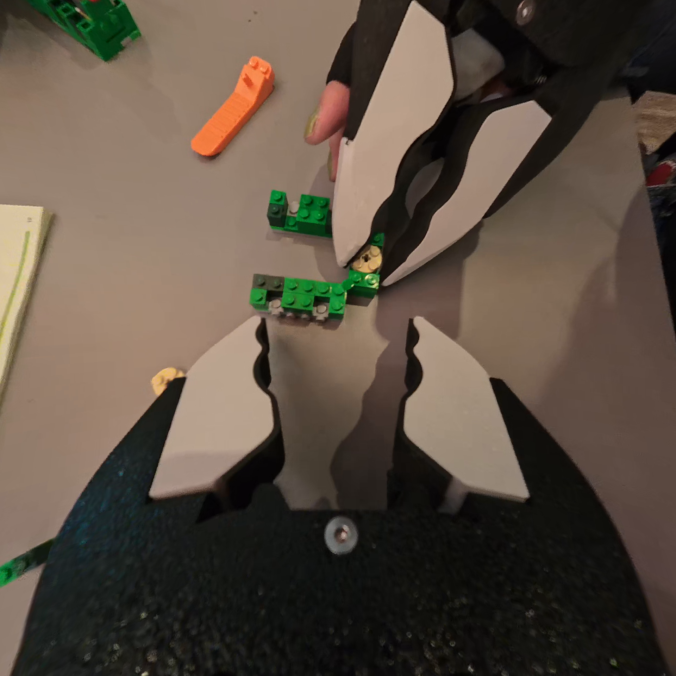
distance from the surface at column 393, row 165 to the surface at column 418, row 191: 2.8 inches.
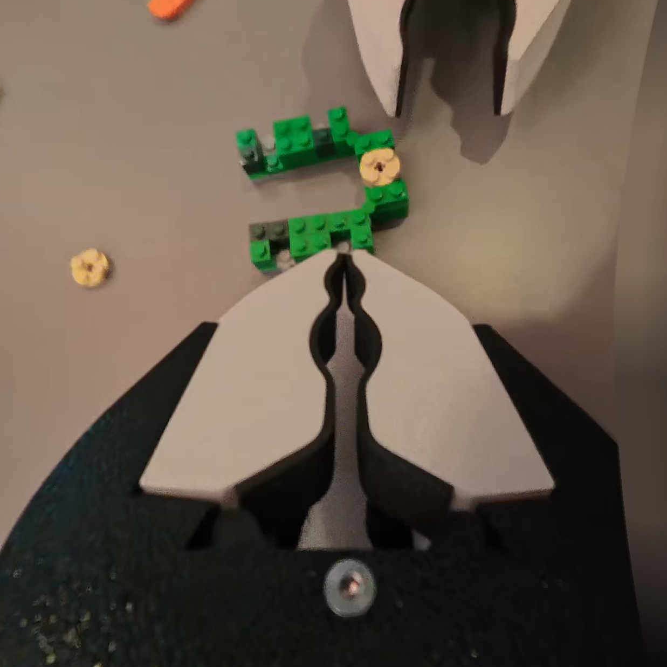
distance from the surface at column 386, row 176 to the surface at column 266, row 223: 2.0 inches.
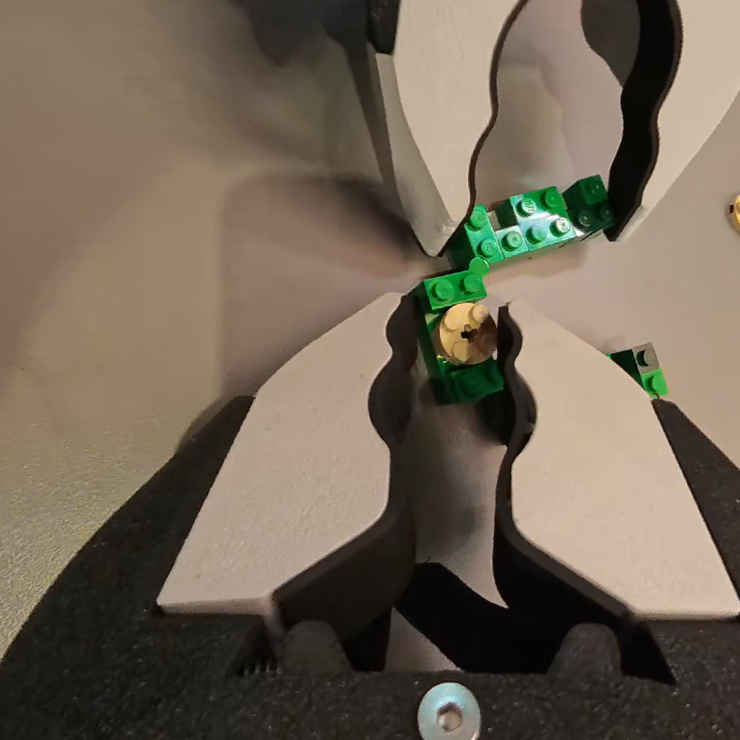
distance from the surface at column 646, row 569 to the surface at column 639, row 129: 4.4 inches.
